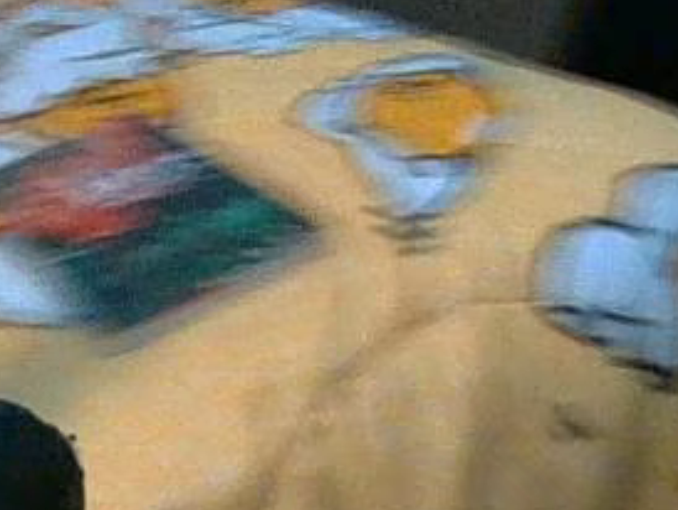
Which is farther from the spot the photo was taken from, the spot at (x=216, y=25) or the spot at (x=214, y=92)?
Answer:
spot at (x=216, y=25)
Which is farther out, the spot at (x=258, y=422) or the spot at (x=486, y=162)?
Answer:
spot at (x=486, y=162)
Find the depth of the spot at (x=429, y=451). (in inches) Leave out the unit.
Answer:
18.7
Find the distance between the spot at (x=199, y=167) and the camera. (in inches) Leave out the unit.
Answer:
24.3
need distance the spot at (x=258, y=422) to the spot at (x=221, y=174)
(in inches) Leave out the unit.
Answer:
8.1
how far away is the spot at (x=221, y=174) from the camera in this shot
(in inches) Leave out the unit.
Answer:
23.9
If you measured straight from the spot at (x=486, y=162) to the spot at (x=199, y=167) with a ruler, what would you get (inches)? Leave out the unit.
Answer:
6.9
